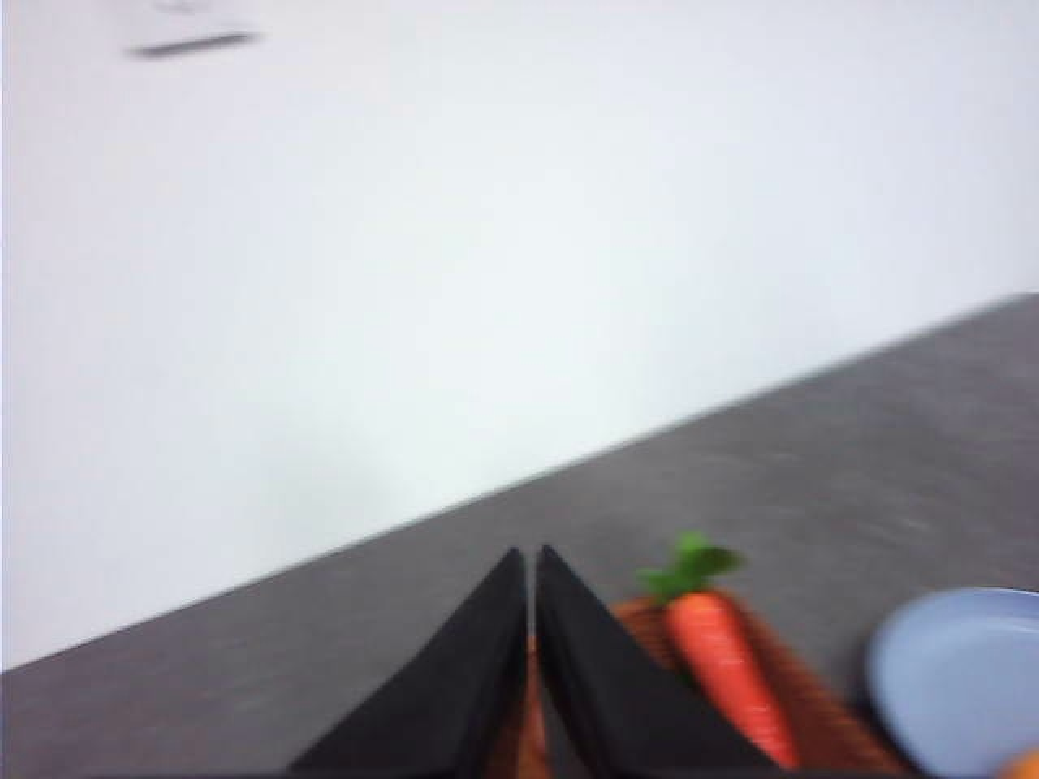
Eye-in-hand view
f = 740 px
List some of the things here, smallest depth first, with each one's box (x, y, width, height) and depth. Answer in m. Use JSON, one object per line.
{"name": "brown tray", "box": [487, 594, 421, 185], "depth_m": 0.433}
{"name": "red toy carrot", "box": [640, 532, 159, 236], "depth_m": 0.496}
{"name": "light blue plate", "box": [867, 587, 172, 190], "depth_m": 0.520}

